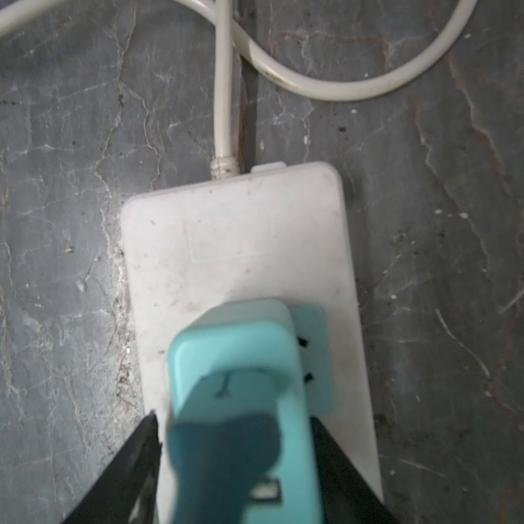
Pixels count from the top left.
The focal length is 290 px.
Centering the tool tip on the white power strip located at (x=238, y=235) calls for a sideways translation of 4 mm right.
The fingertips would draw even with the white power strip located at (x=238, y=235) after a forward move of 30 mm.
